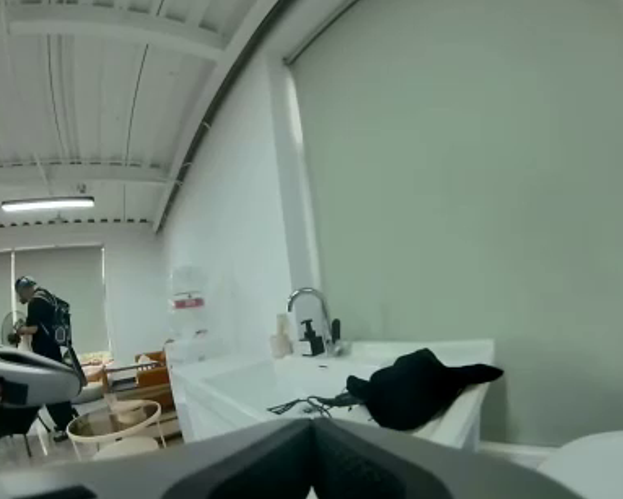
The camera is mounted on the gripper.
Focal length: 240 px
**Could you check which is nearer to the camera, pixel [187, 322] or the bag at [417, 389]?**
the bag at [417, 389]

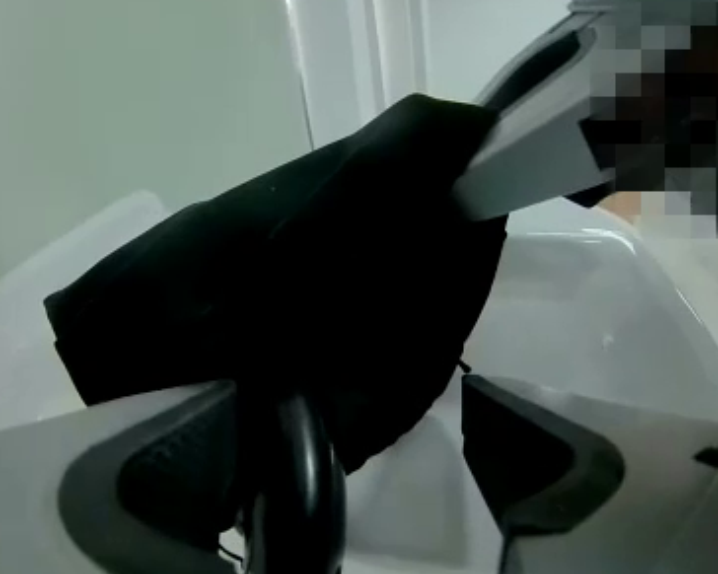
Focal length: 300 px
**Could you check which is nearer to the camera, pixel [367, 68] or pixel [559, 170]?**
pixel [559, 170]

